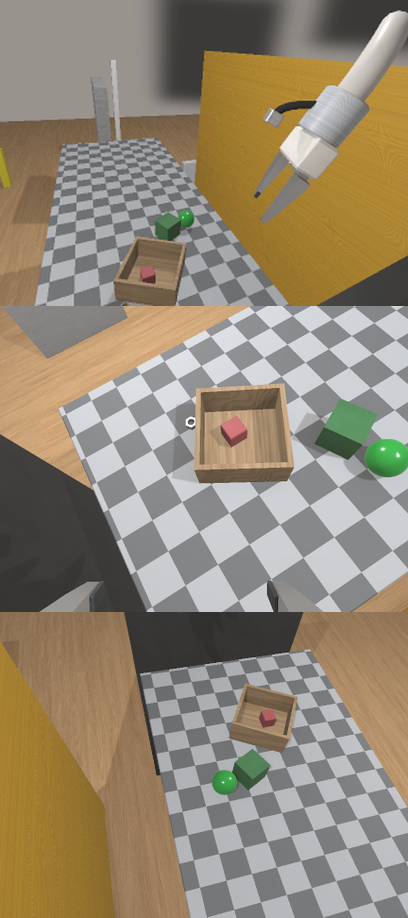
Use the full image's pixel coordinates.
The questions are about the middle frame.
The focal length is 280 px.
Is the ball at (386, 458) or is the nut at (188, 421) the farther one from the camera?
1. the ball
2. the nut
2
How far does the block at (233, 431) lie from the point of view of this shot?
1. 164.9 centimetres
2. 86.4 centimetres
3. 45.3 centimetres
3
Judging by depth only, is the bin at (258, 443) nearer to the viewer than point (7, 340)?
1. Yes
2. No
1
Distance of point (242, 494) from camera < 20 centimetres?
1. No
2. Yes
1
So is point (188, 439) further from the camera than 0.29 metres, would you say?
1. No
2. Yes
2
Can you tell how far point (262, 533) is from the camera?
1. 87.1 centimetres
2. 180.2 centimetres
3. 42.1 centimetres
3
